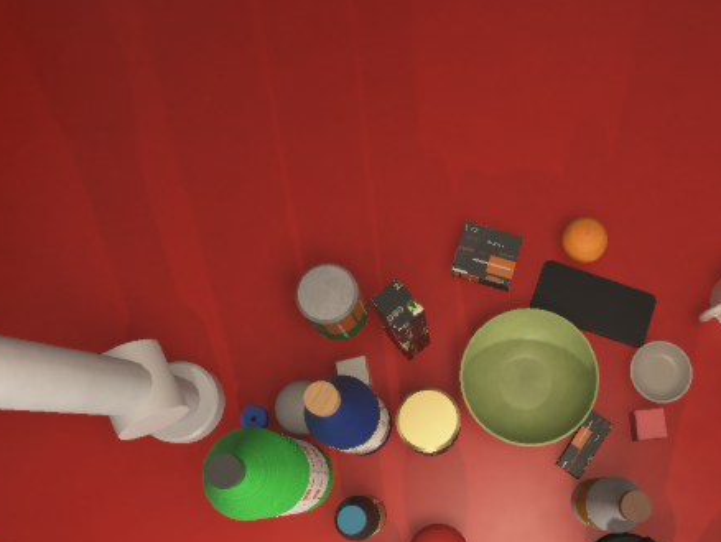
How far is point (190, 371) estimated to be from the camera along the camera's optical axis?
38.31 inches

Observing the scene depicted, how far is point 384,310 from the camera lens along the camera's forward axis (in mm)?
801

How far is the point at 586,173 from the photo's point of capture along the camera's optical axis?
3.344 ft

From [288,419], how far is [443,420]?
193 mm

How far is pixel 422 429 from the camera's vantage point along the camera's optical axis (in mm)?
842

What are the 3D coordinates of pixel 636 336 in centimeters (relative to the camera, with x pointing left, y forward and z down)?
(-35.9, 93.9, 8.5)

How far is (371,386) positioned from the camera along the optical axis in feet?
3.142

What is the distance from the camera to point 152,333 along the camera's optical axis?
103.0cm

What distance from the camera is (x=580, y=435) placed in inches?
35.39

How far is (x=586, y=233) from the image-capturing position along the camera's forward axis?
3.078 feet

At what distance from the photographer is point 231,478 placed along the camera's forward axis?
654mm

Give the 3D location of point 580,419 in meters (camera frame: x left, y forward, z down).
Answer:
(-0.264, 0.870, 0.179)

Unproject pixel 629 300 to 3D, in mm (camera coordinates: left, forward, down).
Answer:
(-355, 954, 38)
